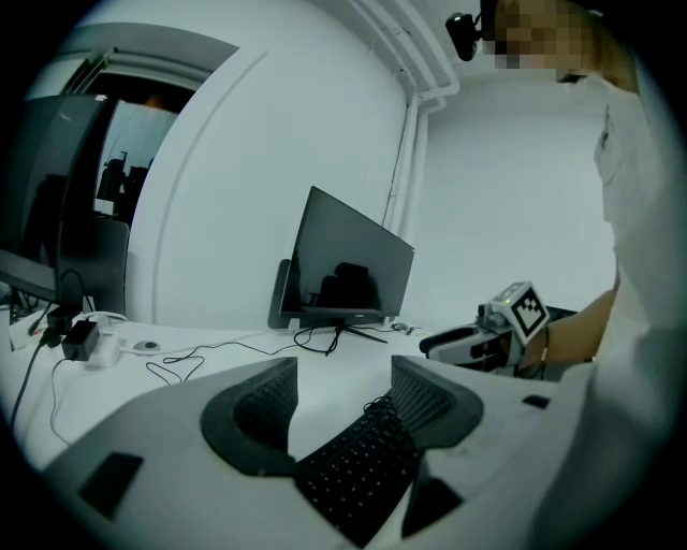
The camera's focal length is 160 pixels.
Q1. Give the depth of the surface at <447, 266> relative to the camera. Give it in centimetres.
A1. Looks like 101.9 centimetres.

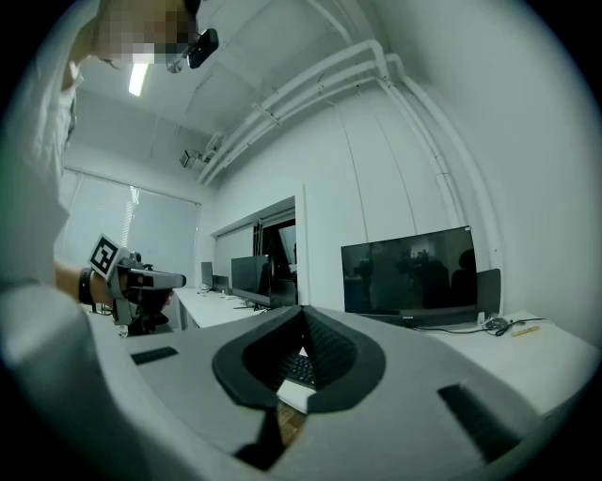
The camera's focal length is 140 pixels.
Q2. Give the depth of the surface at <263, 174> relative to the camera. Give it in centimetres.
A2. Looks like 170.9 centimetres.

